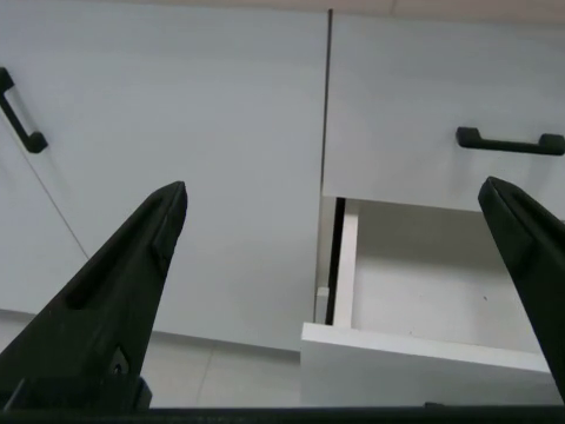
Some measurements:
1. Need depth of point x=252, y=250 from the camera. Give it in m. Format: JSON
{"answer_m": 0.576}
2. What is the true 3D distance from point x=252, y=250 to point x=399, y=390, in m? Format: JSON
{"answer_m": 0.279}
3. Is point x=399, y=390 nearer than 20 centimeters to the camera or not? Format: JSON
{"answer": false}
